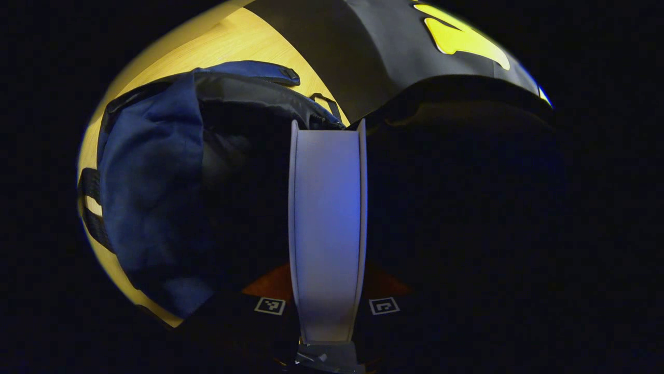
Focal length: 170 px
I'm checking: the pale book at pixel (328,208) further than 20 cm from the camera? no
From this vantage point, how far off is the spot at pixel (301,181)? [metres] around 0.085 m
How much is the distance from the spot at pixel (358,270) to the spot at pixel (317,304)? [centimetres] around 3.8 cm
